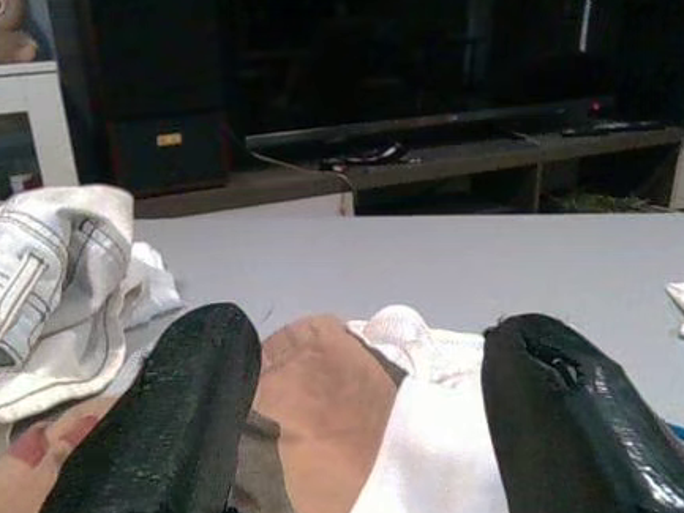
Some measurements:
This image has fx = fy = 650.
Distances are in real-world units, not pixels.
Q1. Give an estimate of the distance between the spot at pixel (90, 322) and the spot at pixel (133, 450).
A1. 350 mm.

Q2. Give me the depth of the spot at pixel (152, 433).
A2. 65 mm.

Q3. Which has the larger depth value, the spot at pixel (133, 450) or the spot at pixel (270, 365)?
A3. The spot at pixel (270, 365).

Q4. Can you measure the spot at pixel (41, 63) to the spot at pixel (648, 471)?
A4. 1208 mm.

Q5. what depth is the spot at pixel (41, 63) at
A5. 1084 mm.

Q6. As seen in the photo, which lies farther from the camera: the spot at pixel (430, 322) or the spot at pixel (90, 322)?
A6. The spot at pixel (430, 322).

Q7. How far from the camera would you say the spot at pixel (648, 471) is?
A7. 62 mm.

Q8. what's the real distance the spot at pixel (270, 365) to the spot at pixel (152, 433)
A8. 177 mm.

